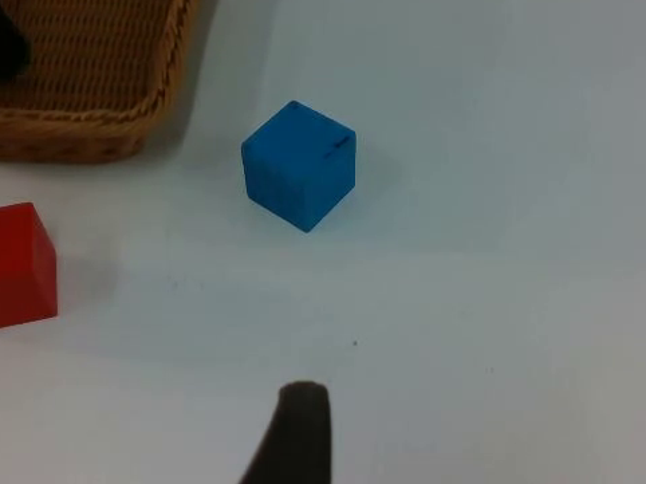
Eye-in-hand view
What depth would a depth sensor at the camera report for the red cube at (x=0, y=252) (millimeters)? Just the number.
436

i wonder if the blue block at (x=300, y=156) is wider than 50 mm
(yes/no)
Yes.

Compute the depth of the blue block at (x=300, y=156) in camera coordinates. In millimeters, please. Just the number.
470

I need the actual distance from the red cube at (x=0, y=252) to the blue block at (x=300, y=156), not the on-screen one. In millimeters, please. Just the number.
172

